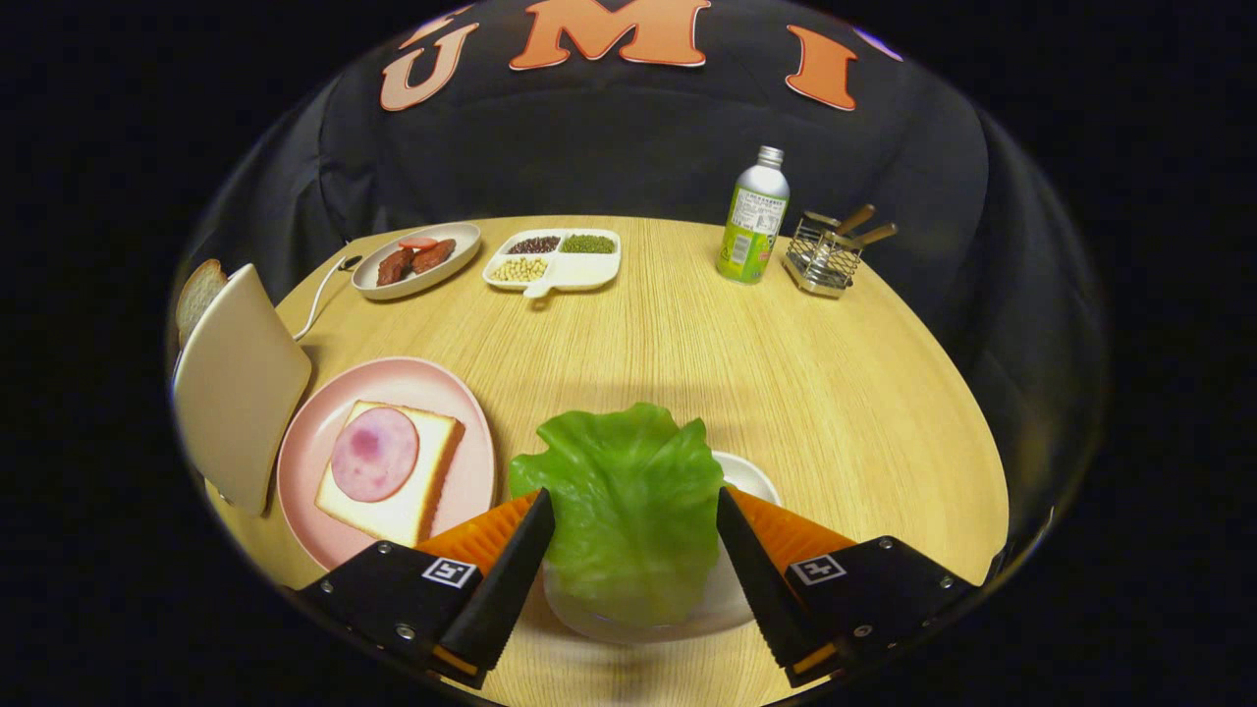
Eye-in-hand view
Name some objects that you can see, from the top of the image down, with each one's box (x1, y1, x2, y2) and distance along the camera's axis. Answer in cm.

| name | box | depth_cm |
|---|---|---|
| green white bottle | [717, 146, 790, 284] | 29.5 |
| metal wire basket | [784, 211, 863, 299] | 36.3 |
| white plate | [352, 223, 481, 300] | 41.7 |
| white divided tray | [482, 228, 622, 299] | 35.4 |
| brown sausage | [411, 239, 456, 274] | 35.5 |
| brown sausage | [377, 248, 414, 287] | 32.4 |
| white bread slice | [315, 401, 464, 547] | 13.5 |

